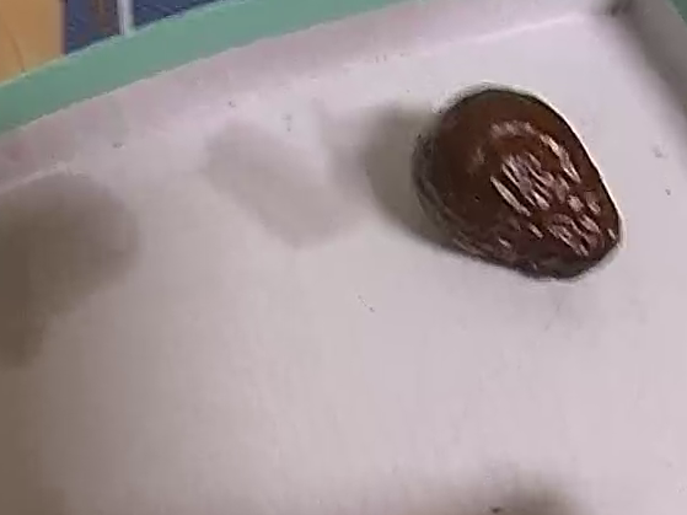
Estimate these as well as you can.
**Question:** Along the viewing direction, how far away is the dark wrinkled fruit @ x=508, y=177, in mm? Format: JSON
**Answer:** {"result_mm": 138}

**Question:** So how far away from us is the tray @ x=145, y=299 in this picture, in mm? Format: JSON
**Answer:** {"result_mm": 162}

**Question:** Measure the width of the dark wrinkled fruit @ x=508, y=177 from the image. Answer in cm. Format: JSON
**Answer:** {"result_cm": 3.2}

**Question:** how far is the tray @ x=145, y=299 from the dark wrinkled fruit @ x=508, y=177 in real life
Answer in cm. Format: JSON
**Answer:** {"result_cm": 8.3}

